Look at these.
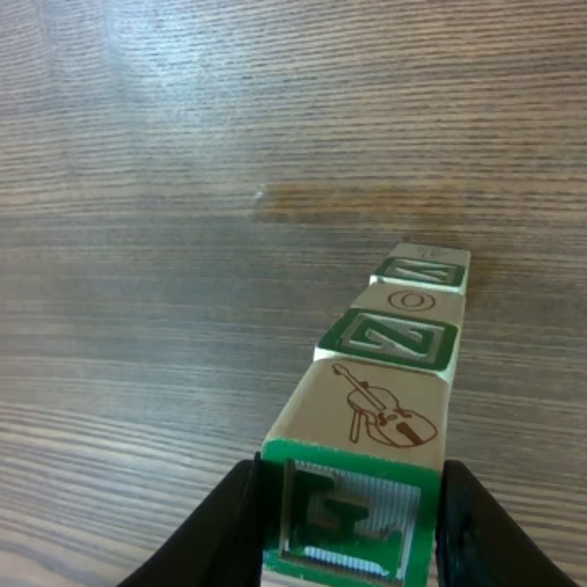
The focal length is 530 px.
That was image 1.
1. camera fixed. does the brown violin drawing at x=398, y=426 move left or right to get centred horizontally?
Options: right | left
left
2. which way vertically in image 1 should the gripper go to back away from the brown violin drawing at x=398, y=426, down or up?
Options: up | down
down
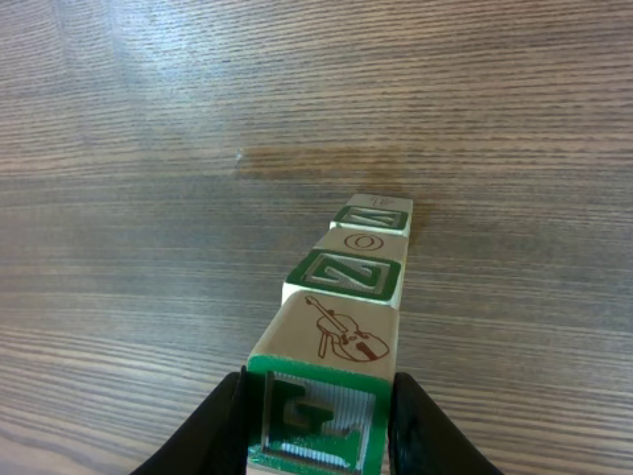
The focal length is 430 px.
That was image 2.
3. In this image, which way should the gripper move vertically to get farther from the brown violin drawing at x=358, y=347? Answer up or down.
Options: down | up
down
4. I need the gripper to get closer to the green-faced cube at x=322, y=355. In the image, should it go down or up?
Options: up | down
up
